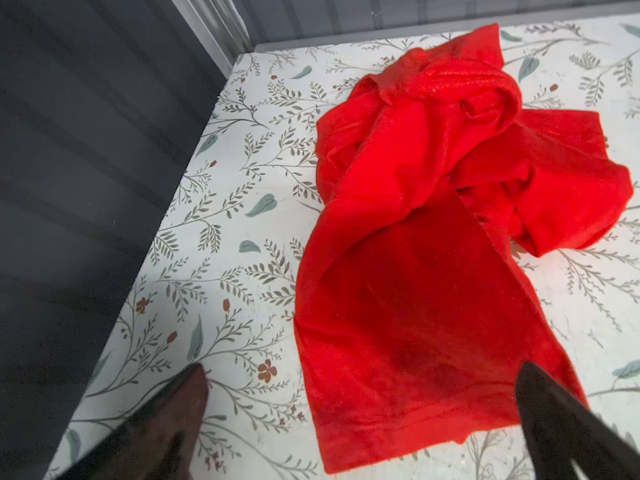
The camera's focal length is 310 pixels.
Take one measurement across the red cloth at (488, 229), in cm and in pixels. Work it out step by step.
Actual size ~ 20.3 cm
Opposite edges: (297, 277), (630, 195)
Size in pixels = sqrt((630 - 297)**2 + (277 - 195)**2) = 343 px
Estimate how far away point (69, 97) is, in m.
0.275
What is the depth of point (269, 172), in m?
0.315
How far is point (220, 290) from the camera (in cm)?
26.7
